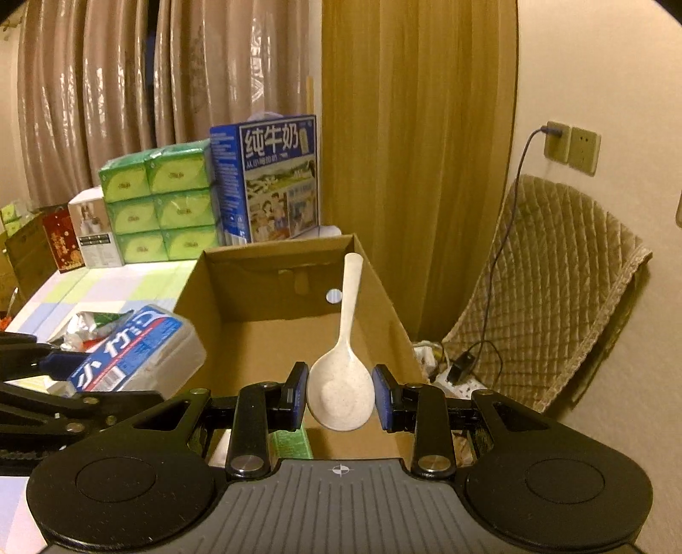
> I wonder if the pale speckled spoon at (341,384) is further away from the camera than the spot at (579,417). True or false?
false
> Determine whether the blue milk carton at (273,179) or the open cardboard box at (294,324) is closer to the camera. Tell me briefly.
Pretty sure it's the open cardboard box.
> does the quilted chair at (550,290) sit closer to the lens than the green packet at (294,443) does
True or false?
false
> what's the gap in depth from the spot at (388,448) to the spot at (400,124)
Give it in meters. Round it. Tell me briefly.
The gap is 0.36 meters.
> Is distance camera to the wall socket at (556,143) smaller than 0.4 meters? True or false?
false
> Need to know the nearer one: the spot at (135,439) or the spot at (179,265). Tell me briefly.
The spot at (135,439) is closer to the camera.
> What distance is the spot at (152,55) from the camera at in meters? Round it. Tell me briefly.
About 1.03 meters.
